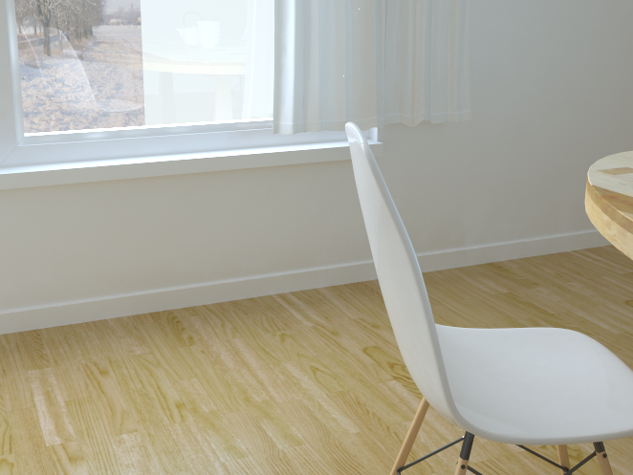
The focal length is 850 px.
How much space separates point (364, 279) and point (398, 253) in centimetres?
207

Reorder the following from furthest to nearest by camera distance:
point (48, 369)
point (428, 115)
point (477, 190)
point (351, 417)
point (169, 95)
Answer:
1. point (477, 190)
2. point (428, 115)
3. point (169, 95)
4. point (48, 369)
5. point (351, 417)

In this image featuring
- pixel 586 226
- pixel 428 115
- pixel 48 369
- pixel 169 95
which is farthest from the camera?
pixel 586 226

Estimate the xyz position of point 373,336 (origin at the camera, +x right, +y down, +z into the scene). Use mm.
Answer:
(184, 322, 2786)

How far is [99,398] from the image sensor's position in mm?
2346

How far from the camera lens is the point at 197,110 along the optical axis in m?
2.93

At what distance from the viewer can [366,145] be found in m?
1.22

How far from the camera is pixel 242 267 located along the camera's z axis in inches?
121

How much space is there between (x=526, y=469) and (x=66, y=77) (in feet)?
5.95

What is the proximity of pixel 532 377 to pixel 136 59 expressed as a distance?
71.5 inches

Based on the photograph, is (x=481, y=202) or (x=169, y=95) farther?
(x=481, y=202)

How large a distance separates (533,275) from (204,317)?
1332mm

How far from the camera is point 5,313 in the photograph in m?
2.73

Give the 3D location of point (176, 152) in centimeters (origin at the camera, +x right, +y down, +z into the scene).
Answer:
(-49, -29, 290)

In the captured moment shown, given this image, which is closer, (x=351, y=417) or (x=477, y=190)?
(x=351, y=417)

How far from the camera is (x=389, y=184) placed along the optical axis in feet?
10.6

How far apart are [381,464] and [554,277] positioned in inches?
61.8

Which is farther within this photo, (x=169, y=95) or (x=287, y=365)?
(x=169, y=95)

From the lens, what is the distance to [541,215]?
3.60 metres

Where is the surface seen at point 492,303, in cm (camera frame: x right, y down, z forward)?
(63, 24, 309)

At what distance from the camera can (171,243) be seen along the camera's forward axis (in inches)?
115

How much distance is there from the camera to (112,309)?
288 centimetres

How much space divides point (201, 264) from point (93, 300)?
40 cm
